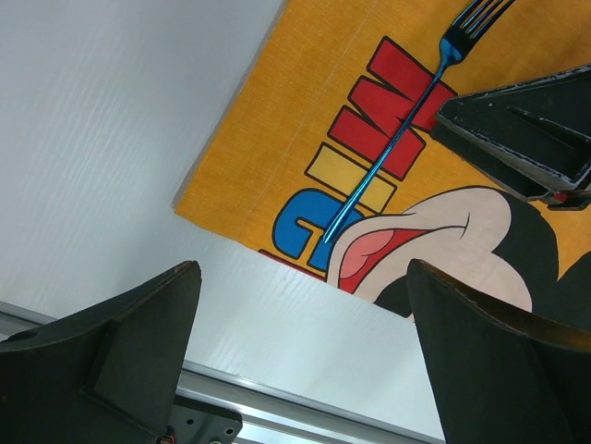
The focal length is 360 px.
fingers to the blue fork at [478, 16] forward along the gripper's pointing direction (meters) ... 0.19
